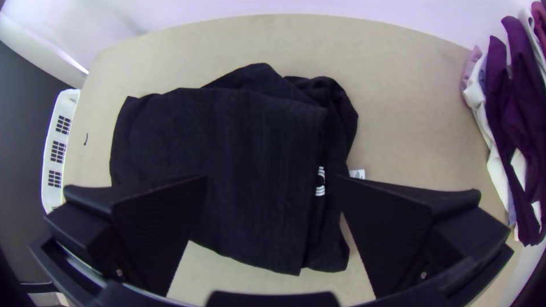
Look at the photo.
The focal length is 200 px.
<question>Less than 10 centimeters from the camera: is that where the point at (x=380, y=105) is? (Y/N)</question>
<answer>N</answer>
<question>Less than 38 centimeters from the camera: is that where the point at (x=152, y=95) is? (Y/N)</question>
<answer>Y</answer>
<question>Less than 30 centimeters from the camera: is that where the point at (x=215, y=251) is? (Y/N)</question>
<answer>Y</answer>
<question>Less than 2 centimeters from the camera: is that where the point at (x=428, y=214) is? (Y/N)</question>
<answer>N</answer>
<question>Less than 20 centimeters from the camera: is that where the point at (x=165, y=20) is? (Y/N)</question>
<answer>N</answer>
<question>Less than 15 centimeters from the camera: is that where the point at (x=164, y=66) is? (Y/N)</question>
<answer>N</answer>
